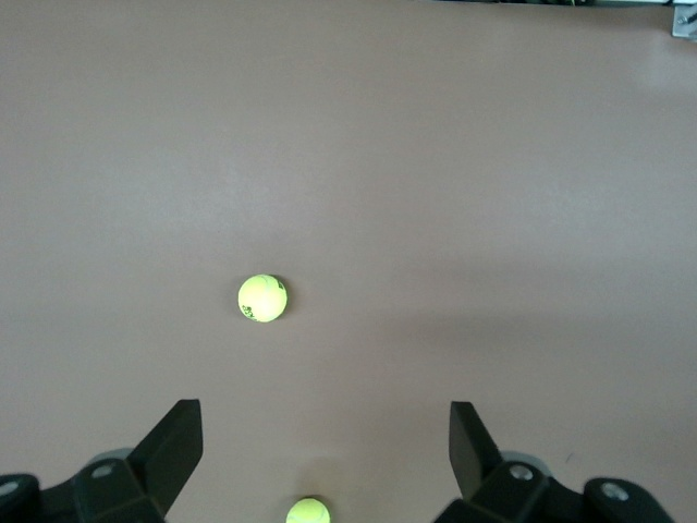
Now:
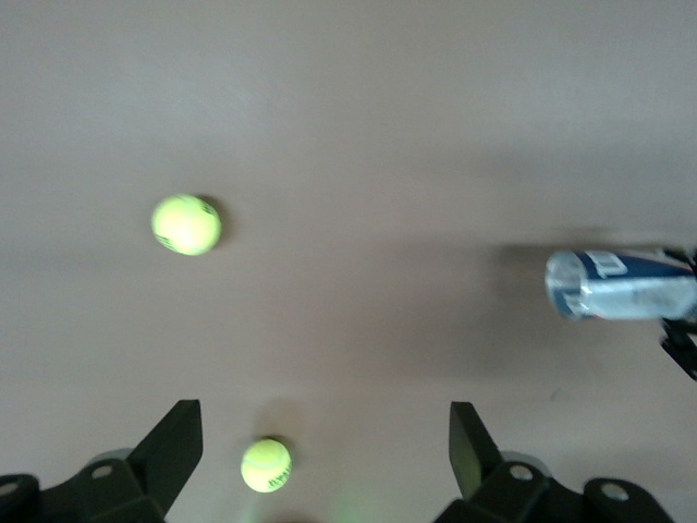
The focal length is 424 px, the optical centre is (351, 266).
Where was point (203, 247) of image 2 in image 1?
[275, 316]
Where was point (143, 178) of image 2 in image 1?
[229, 261]
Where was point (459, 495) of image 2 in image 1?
on the gripper
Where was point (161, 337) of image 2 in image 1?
[225, 396]
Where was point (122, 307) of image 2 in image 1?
[195, 368]
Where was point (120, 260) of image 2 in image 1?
[200, 327]
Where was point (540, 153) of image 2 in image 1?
[540, 248]
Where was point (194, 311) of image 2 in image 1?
[256, 373]
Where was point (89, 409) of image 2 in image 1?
hidden
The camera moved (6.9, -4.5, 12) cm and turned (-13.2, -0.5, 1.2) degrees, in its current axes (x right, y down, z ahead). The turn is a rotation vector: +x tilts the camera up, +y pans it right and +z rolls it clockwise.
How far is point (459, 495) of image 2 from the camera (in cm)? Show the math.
Match in image 1: it moves with the camera, so can't triangulate
Depth by eye ≈ 65.7 cm
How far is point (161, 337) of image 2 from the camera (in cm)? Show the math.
Match in image 1: (225, 396)
Lens distortion: small
Corrected for the turn = (225, 396) rotated by (13.2, 0.5, -1.2) degrees = (236, 297)
Shift in x = 236 − 161 = 75 px
Pixels from centre = 236 − 351 = -115 px
Depth = (focal length × move right − pixels from centre × move ahead) ÷ shift = (424 × 6.9 − (-115) × 12) ÷ 75 = (2925.6 − (-1380)) ÷ 75 = 4305.6 ÷ 75 = 57.4 cm
